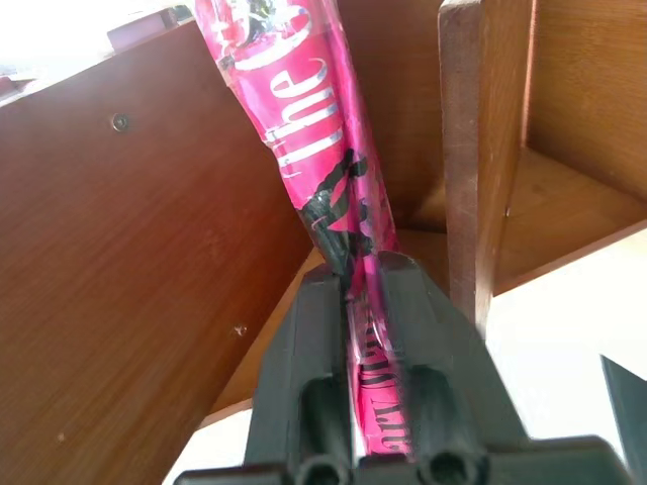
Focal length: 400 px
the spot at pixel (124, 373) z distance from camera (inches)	7.1
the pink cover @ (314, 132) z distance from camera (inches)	3.2
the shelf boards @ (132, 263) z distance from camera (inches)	6.8
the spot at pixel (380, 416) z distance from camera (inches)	4.3
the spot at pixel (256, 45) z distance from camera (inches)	3.0
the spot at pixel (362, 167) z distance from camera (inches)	3.5
